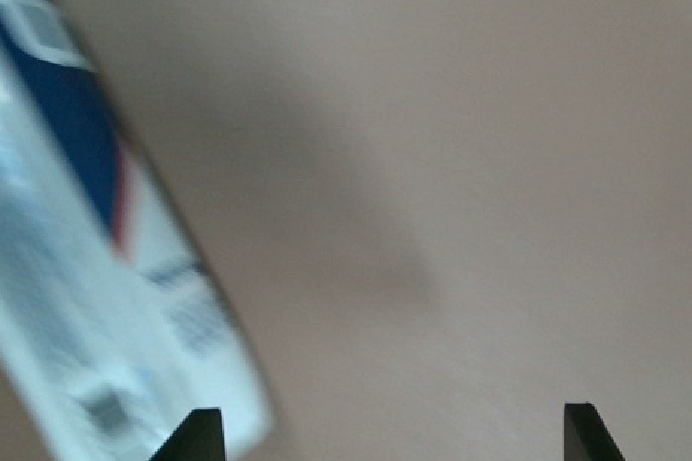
Q1. Left or right of the claw is the can? Reply in plain English.
A1. From what I can see, left.

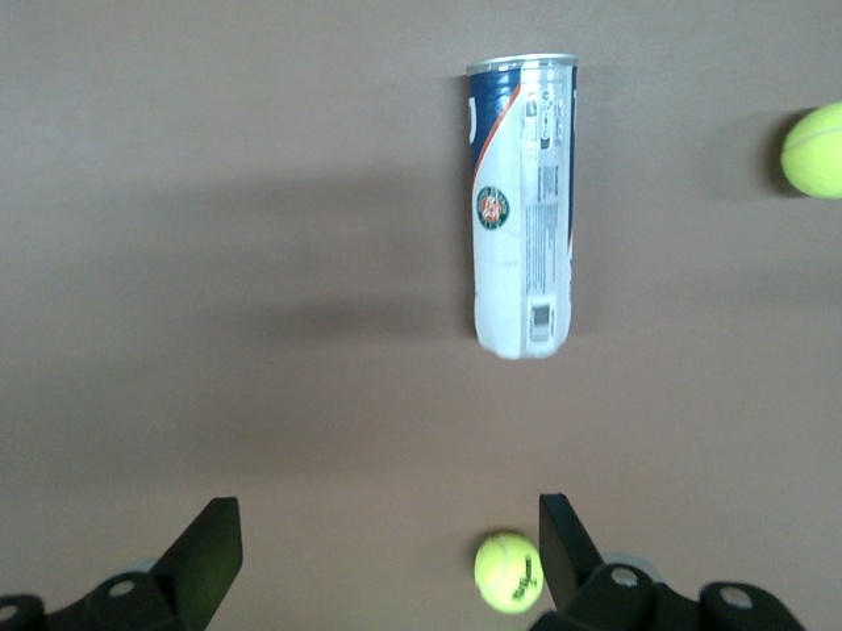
Q2. Left or right of the claw is the can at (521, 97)? Reply in plain English.
A2. From what I can see, right.

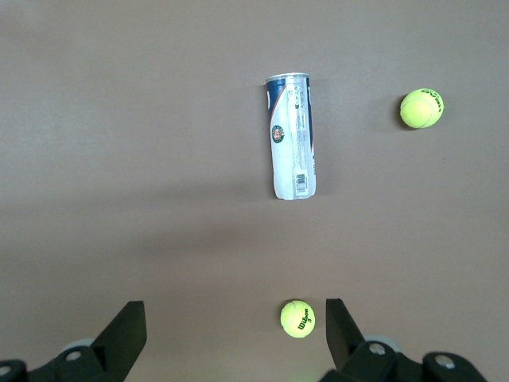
Q3. Left or right of the claw is the can? Reply in plain English.
A3. From what I can see, right.

